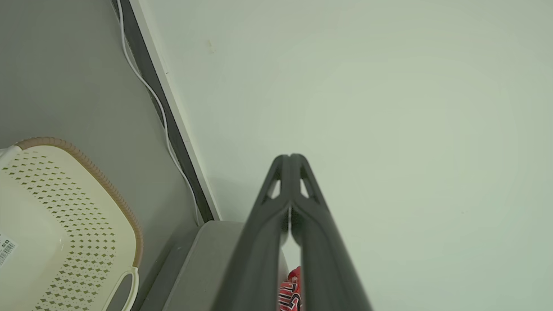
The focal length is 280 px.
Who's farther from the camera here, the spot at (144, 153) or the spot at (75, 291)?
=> the spot at (144, 153)
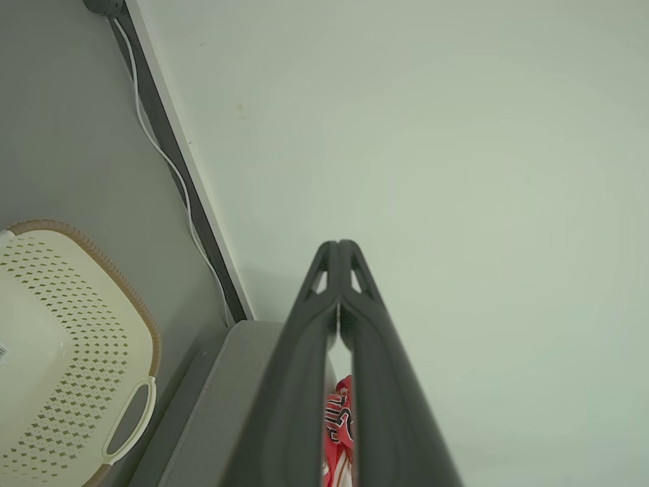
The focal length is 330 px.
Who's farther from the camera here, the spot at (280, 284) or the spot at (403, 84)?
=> the spot at (280, 284)
